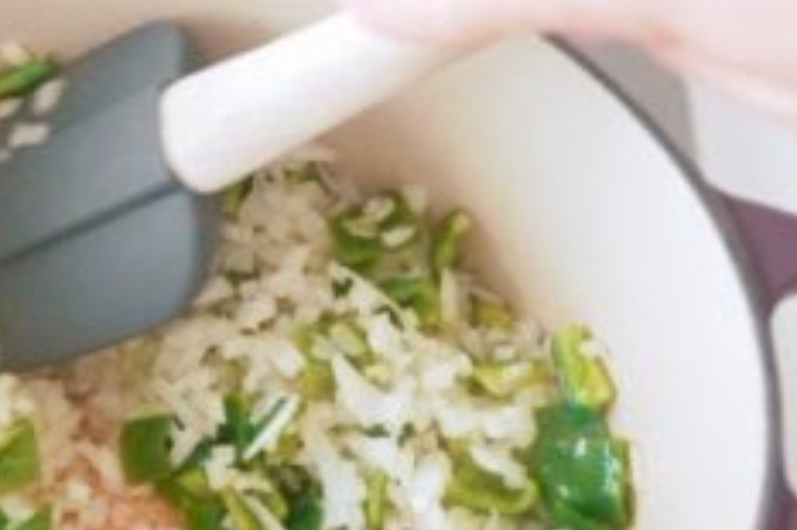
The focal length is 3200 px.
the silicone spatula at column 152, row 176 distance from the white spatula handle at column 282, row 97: 1.9 in
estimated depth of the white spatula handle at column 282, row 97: 24.6 in
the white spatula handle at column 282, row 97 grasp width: 0.8 in
